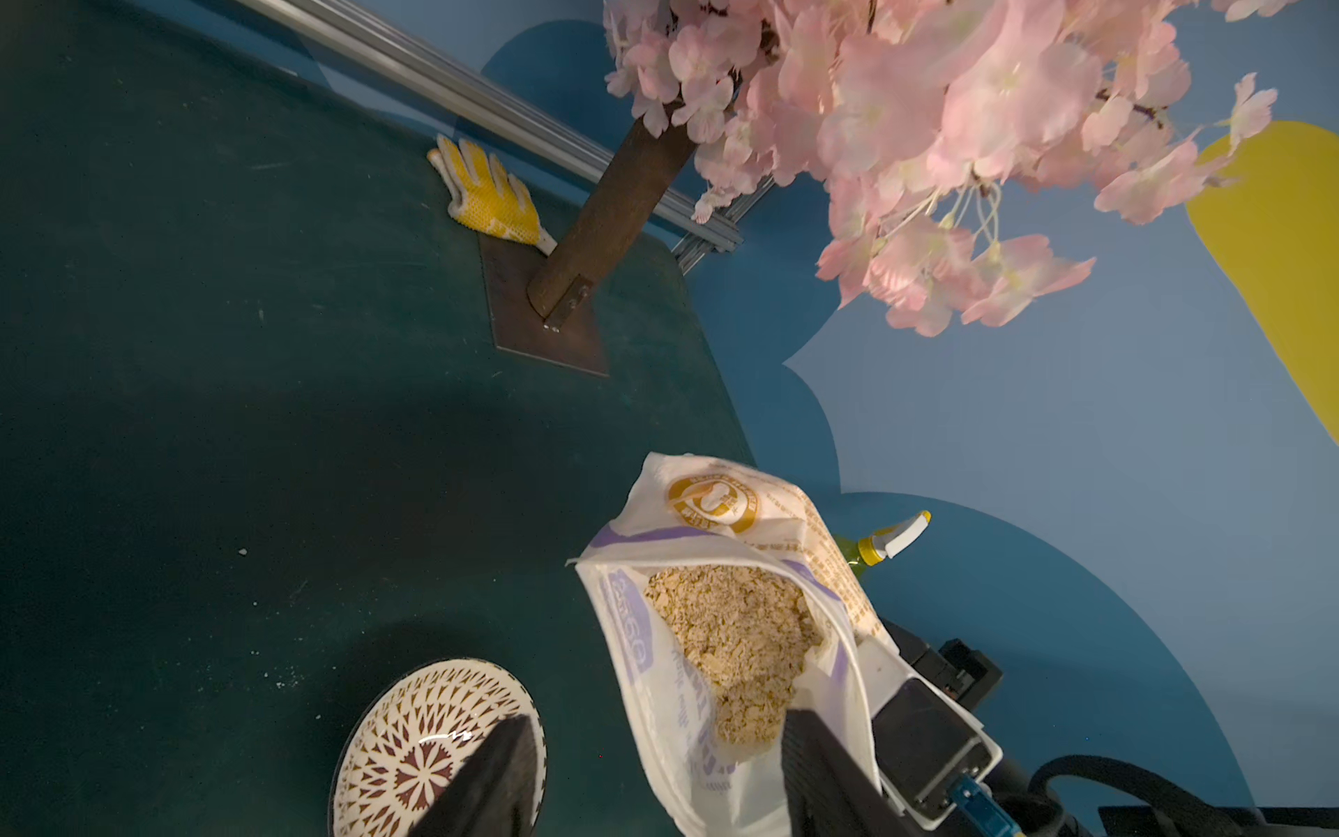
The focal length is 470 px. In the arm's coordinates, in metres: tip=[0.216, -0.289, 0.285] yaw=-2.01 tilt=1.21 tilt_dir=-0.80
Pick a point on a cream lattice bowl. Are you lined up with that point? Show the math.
Cream lattice bowl: at (425, 725)
Going straight down, the gripper lands at: (352, 765)
Offset right in the picture ≈ 0.039 m
Offset up in the picture ≈ 0.021 m
Picture right, in the arm's axes = (cos(yaw), sin(yaw)) = (cos(-2.01), sin(-2.01)) = (-0.425, -0.905)
Picture up, in the arm's axes = (-sin(yaw), cos(yaw)) = (0.905, -0.425)
Move = offset right × picture right + offset up × picture up = 0.039 × (-0.425, -0.905) + 0.021 × (0.905, -0.425) = (0.002, -0.044) m
Goal = tip + move = (0.216, -0.289) + (0.002, -0.044) = (0.218, -0.333) m
Distance to move = √(0.002² + (-0.044)²) = 0.044 m
Lined up (within 0.02 m)? 0.044 ≥ 0.02, so no
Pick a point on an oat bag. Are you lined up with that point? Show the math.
Oat bag: at (704, 513)
Going straight down, the gripper lands at: (352, 765)
Offset right in the picture ≈ 0.050 m
Offset up in the picture ≈ 0.072 m
Picture right, in the arm's axes = (cos(yaw), sin(yaw)) = (cos(-2.01), sin(-2.01)) = (-0.425, -0.905)
Picture up, in the arm's axes = (-sin(yaw), cos(yaw)) = (0.905, -0.425)
Move = offset right × picture right + offset up × picture up = 0.050 × (-0.425, -0.905) + 0.072 × (0.905, -0.425) = (0.044, -0.076) m
Goal = tip + move = (0.216, -0.289) + (0.044, -0.076) = (0.260, -0.365) m
Distance to move = √(0.044² + (-0.076)²) = 0.088 m
Lined up (within 0.02 m)? 0.088 ≥ 0.02, so no
